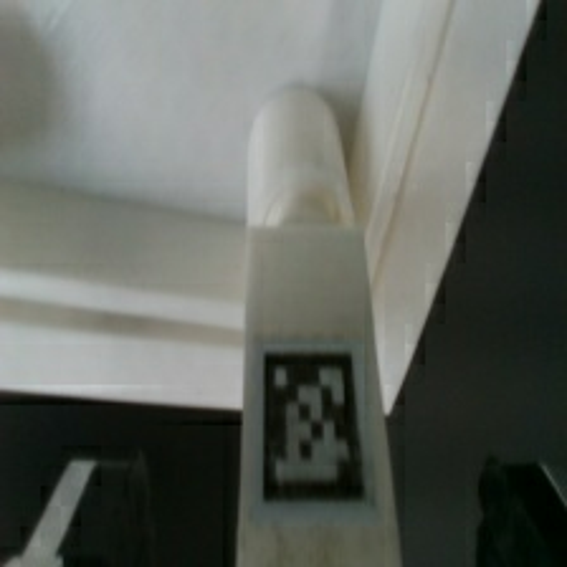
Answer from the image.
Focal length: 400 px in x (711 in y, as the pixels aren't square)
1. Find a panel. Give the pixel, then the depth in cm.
column 102, row 279, 13 centimeters
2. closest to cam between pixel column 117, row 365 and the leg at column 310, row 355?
the leg at column 310, row 355
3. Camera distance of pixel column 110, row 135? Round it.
13 centimeters
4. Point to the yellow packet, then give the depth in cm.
I don't see a yellow packet.
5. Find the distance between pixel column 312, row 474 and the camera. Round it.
8 centimeters
